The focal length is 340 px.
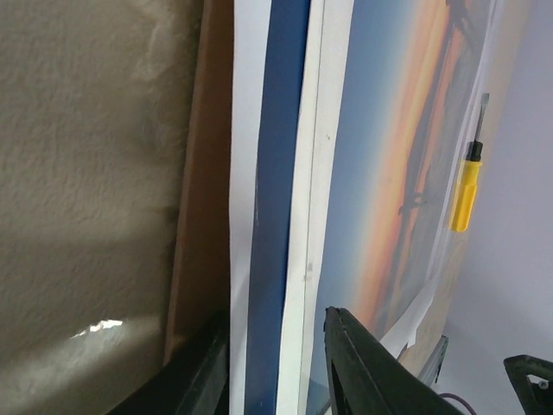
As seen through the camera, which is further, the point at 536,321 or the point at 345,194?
the point at 536,321

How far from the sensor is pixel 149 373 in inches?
3.15

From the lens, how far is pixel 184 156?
0.242ft

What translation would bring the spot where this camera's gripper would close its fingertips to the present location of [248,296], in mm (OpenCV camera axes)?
(-10, -9, 1)

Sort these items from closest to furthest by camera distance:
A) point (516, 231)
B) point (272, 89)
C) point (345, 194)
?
point (272, 89), point (345, 194), point (516, 231)

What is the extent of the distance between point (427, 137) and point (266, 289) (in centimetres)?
16.9

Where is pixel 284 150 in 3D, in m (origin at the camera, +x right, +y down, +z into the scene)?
(0.002, -0.017, 0.097)

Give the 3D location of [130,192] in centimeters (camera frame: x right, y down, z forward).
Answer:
(-2.8, -0.3, 6.5)

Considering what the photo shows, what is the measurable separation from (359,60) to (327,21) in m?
0.027

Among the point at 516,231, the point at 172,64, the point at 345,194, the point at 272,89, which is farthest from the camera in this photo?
the point at 516,231

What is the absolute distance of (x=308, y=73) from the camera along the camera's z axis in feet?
0.320

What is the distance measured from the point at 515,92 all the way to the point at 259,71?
0.638 meters

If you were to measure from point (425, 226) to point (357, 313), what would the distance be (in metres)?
0.126

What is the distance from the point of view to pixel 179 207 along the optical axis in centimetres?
7.6

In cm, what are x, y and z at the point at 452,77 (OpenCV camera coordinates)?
(12.2, -9.2, 23.4)

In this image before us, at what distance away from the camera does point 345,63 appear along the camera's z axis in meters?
0.113

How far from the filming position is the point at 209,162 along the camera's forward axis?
0.256ft

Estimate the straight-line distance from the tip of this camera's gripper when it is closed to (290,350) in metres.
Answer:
0.038

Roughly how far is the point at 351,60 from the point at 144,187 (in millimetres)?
86

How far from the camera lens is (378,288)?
20.7 centimetres

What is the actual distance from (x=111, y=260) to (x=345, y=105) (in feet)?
0.301

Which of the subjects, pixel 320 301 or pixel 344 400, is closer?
pixel 344 400

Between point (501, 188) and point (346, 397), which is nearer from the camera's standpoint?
point (346, 397)

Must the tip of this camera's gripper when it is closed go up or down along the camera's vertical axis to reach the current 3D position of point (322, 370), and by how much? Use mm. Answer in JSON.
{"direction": "down", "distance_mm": 43}

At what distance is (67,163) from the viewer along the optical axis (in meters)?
0.055

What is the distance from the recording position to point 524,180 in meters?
0.569

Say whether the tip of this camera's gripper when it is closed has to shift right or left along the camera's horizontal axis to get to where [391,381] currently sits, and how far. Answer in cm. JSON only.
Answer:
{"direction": "right", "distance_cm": 1.8}
